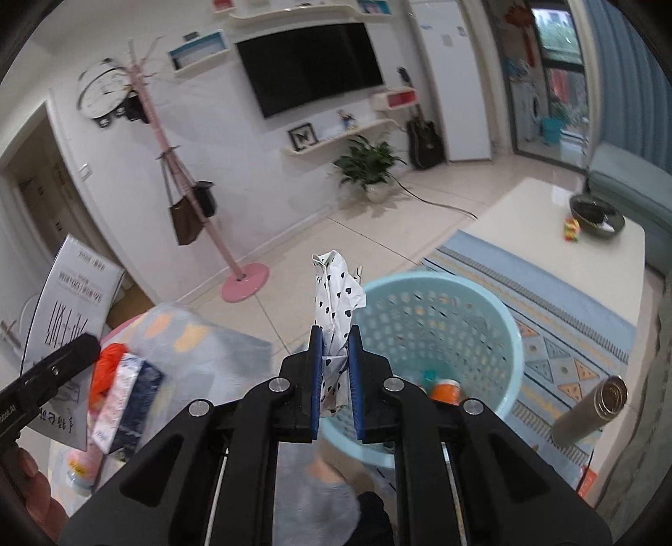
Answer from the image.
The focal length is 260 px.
Of the surface at x=157, y=161 and the surface at x=526, y=132, the more remote from the camera is the surface at x=526, y=132.
The distance from the camera to the surface at x=462, y=212 is 1.56 metres.
From the look of it, the surface at x=136, y=385 is 0.20 metres from the camera.
Of the surface at x=303, y=328 and the surface at x=253, y=166, the more distant from the viewpoint is the surface at x=253, y=166.
